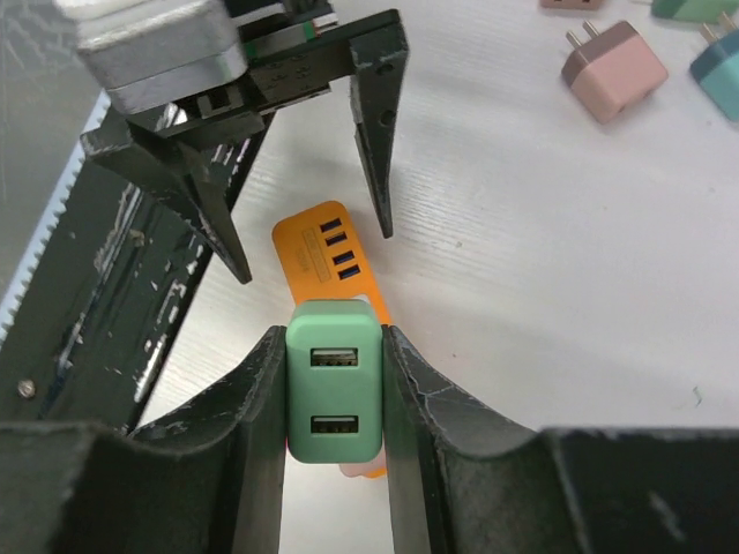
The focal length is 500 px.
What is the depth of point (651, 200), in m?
0.30
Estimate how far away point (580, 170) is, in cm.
31.4
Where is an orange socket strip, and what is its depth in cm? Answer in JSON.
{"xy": [323, 260], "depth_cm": 29.6}
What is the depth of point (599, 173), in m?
0.31
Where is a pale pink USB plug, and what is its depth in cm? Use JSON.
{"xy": [613, 74], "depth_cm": 29.5}
